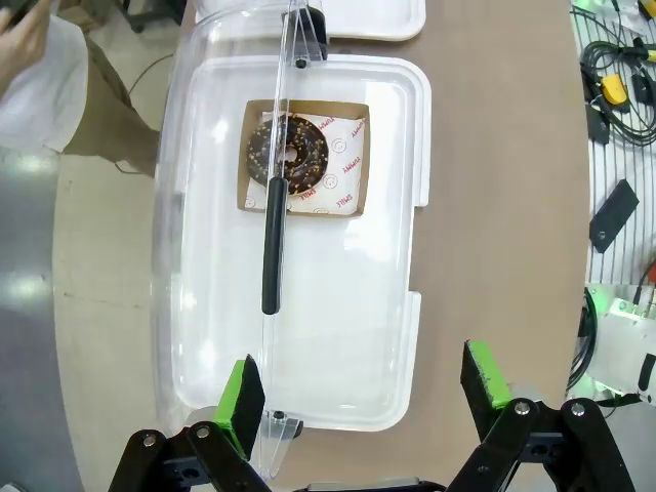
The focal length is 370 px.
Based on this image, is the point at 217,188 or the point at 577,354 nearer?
the point at 217,188

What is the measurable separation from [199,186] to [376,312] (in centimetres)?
26.4

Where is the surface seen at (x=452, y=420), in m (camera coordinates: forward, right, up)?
(0.446, 0.169, -0.230)

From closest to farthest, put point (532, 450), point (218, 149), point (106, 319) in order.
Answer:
point (532, 450)
point (218, 149)
point (106, 319)

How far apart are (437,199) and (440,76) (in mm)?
163

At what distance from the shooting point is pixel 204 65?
28.5cm

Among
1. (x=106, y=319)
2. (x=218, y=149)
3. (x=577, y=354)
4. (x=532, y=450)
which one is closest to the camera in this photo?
(x=532, y=450)

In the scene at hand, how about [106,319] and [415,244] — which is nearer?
[415,244]

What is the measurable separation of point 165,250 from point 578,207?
504mm

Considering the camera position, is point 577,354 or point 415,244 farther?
point 577,354

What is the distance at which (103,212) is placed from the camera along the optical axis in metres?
1.384

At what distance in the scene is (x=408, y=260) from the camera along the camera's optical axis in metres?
0.417

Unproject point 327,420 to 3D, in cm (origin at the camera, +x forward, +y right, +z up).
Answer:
(42.7, 0.0, -21.0)

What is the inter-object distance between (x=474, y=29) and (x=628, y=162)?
44.0 centimetres

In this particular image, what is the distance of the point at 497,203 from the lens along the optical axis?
1.417ft

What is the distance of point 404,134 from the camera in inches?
16.67

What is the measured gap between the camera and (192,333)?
449mm

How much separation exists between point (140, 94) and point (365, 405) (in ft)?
4.941

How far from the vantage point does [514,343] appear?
438mm

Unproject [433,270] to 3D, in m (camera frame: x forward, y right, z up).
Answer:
(0.439, 0.128, -0.024)

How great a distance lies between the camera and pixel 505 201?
43.1cm

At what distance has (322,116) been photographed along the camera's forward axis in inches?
16.58

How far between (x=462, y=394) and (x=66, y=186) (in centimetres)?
174.1
